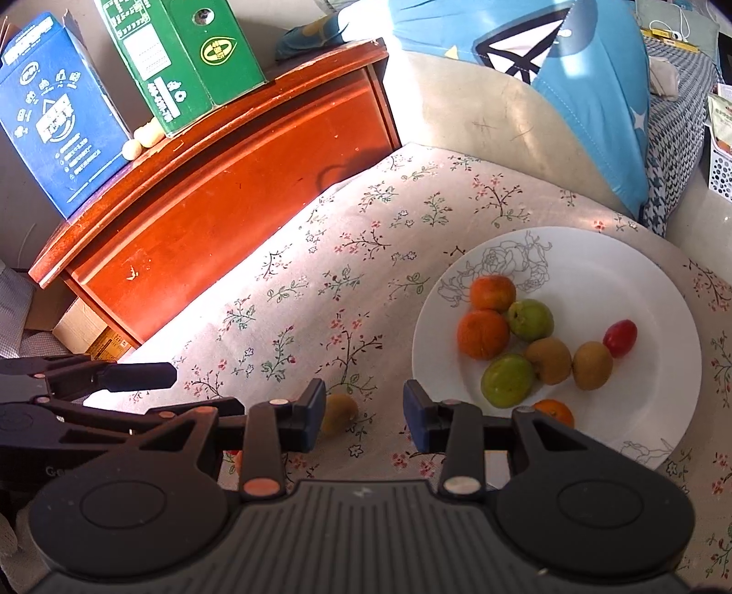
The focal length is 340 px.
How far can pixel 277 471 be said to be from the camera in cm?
6.2

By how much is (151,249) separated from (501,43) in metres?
0.413

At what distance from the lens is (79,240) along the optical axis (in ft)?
0.845

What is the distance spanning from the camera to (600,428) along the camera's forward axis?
6.01 inches

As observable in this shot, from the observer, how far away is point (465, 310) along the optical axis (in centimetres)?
23.4

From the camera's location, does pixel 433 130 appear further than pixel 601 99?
Yes

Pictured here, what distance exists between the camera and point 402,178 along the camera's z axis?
1.253 ft

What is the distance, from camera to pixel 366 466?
0.650ft

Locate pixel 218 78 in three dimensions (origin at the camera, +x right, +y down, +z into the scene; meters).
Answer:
(-0.139, -0.223, 0.256)

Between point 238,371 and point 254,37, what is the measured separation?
693mm

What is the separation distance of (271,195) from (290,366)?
21.9cm

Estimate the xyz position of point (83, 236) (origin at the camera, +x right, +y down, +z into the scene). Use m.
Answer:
(-0.285, -0.072, 0.259)

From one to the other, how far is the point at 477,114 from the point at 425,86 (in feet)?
0.257

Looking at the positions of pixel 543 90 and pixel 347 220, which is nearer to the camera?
pixel 543 90

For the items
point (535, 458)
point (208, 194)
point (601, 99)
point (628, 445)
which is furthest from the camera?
point (208, 194)

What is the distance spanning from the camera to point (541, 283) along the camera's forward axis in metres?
0.228

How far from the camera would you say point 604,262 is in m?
0.211

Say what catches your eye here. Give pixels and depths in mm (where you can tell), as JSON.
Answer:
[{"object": "white plate", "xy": [640, 283], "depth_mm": 187}, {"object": "blue box", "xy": [59, 119]}, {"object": "blue cushion", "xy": [572, 82], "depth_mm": 190}, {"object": "red-brown wooden cabinet", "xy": [219, 192], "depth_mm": 343}, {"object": "red tomato", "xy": [620, 338], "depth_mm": 163}, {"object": "green box", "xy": [183, 59], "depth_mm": 226}]
